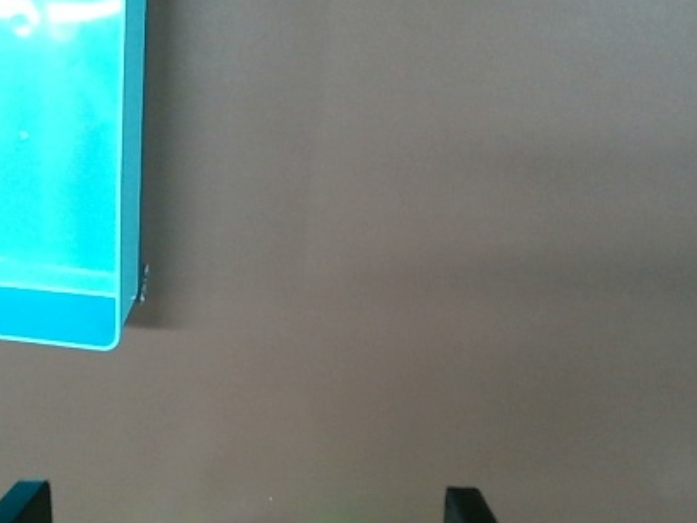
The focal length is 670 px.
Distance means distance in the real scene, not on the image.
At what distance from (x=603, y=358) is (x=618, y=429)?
0.085 metres

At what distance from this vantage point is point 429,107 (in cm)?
61.2

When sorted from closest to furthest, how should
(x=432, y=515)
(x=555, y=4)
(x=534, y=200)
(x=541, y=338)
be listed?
(x=555, y=4), (x=534, y=200), (x=541, y=338), (x=432, y=515)

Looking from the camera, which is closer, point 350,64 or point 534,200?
point 350,64

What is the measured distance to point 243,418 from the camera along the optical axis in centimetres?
69.4

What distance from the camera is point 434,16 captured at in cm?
58.9

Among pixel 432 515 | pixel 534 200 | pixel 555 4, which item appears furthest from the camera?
pixel 432 515

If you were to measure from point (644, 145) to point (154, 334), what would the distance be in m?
0.501

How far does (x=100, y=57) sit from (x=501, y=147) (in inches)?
14.66

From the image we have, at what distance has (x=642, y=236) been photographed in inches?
25.93

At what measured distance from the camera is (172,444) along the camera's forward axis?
0.699 m

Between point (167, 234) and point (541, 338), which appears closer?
point (167, 234)

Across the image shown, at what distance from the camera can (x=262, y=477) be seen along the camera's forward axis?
715 millimetres

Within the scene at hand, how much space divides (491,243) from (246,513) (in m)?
0.394

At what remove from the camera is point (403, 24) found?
0.590 metres

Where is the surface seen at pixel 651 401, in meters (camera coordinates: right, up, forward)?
(0.311, -0.145, 0.712)

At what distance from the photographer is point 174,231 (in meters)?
0.631

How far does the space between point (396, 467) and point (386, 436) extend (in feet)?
0.132

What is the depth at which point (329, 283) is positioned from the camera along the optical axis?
0.655 m

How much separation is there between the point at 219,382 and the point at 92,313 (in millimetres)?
149

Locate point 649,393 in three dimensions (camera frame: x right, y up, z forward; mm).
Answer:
(308, -136, 709)

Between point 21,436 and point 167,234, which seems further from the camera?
point 21,436

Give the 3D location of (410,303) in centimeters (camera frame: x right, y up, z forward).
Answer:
(6.0, -4.2, 66.6)
